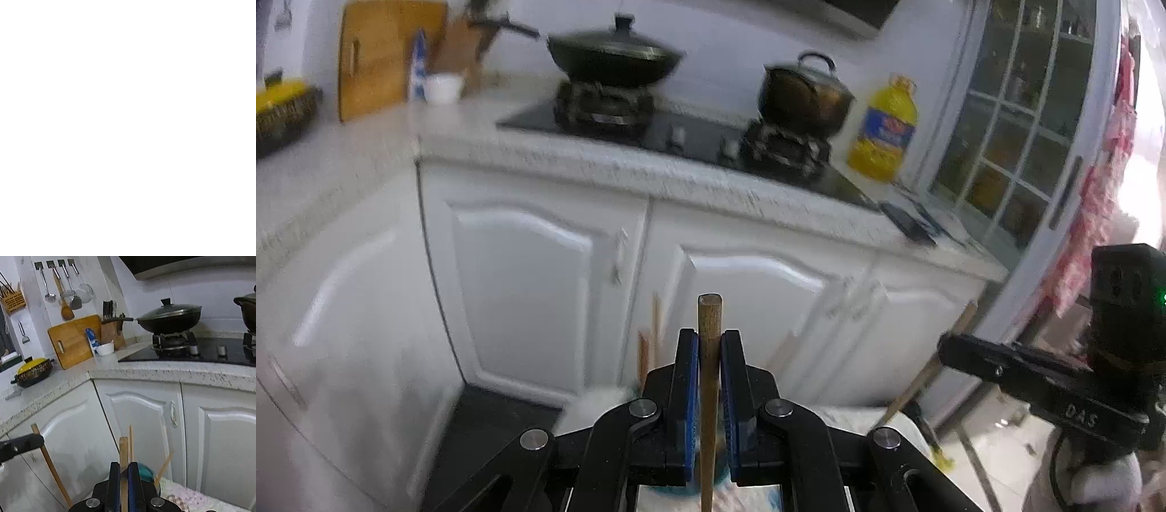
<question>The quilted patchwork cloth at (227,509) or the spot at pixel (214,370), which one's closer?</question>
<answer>The quilted patchwork cloth at (227,509).</answer>
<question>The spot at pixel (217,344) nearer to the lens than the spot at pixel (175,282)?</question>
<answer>Yes.</answer>
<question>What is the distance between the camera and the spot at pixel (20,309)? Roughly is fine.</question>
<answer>995 millimeters.</answer>
